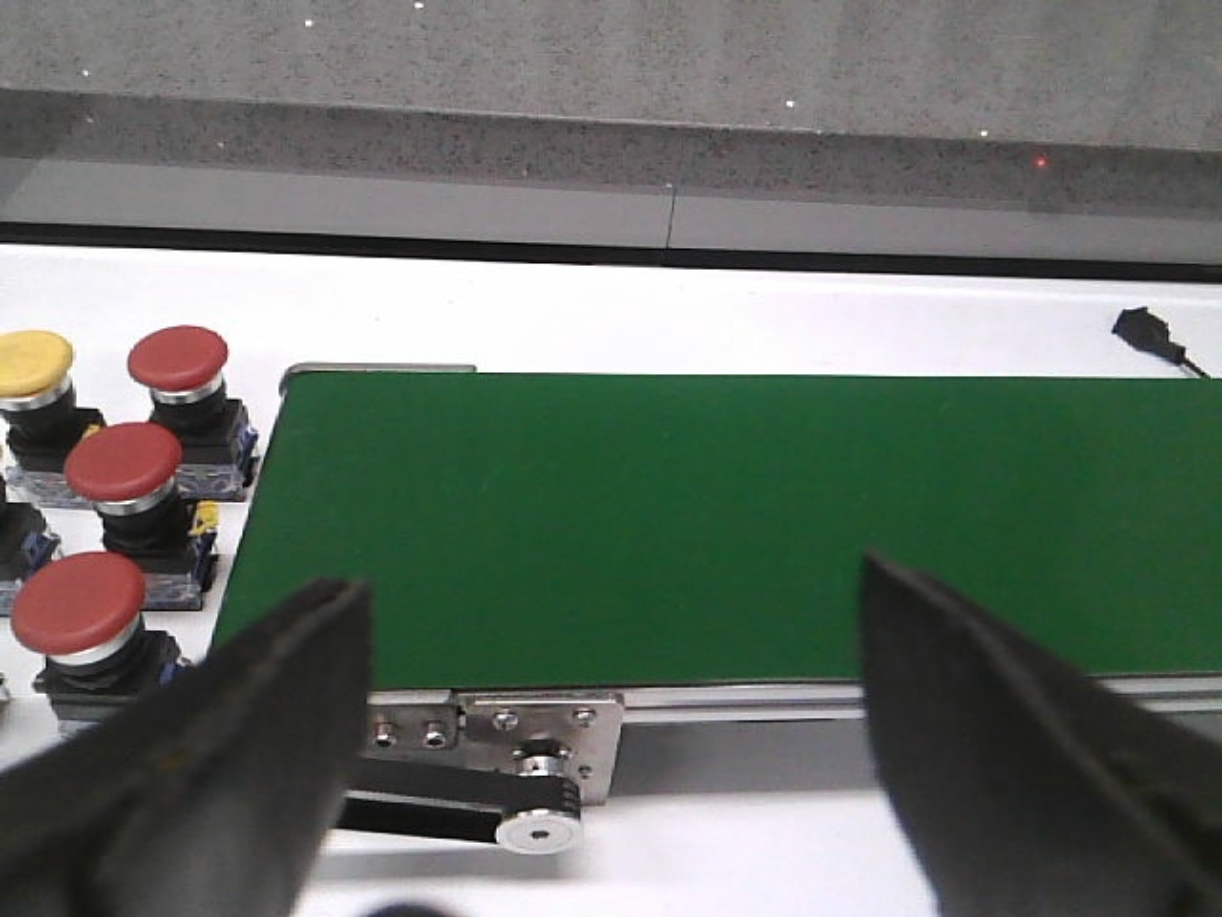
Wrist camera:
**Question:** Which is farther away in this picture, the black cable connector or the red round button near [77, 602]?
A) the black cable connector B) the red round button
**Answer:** A

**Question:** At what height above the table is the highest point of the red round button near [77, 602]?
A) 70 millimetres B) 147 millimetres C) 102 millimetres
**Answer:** A

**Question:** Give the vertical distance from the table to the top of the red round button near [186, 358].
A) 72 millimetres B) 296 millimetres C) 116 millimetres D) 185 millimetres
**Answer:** A

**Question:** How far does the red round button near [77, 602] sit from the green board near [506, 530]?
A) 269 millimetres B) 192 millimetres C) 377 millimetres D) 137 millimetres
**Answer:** D

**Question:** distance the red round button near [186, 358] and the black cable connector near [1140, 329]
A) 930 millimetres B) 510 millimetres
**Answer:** B

